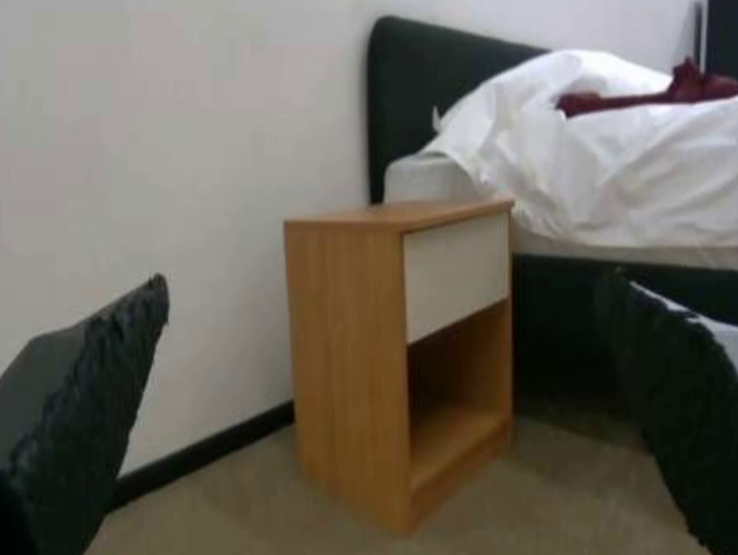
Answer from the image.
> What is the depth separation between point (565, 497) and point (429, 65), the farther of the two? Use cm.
Around 61.3 cm
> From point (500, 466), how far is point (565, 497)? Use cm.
Around 15.5 cm
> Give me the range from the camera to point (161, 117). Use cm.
Around 113.8 cm
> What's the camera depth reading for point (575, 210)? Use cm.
Around 115.5 cm
